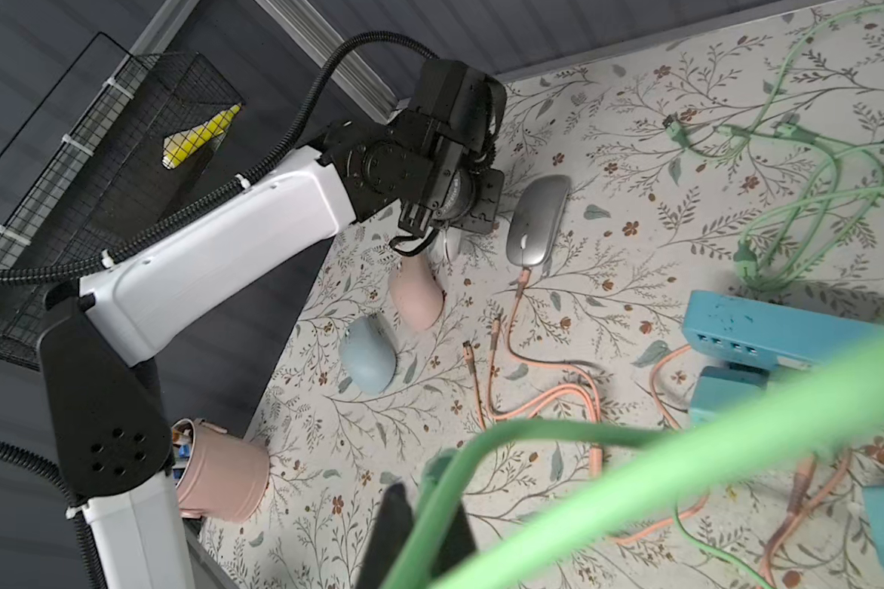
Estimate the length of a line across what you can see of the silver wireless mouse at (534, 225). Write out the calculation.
Real size: about 10.9 cm
Edges: (523, 267), (549, 175)
Apparent size = sqrt((549 - 523)^2 + (267 - 175)^2) = 96 px
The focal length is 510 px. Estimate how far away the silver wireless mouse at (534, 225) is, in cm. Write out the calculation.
Distance from the camera = focal length * real size / apparent size = 510 * 10.9 / 96 = 57.9 cm
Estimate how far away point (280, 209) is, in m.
0.347
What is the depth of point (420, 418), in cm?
56.0
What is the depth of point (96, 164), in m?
0.663
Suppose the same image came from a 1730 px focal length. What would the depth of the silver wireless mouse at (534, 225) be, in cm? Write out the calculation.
Distance from the camera = focal length * real size / apparent size = 1730 * 10.9 / 96 = 196.4 cm
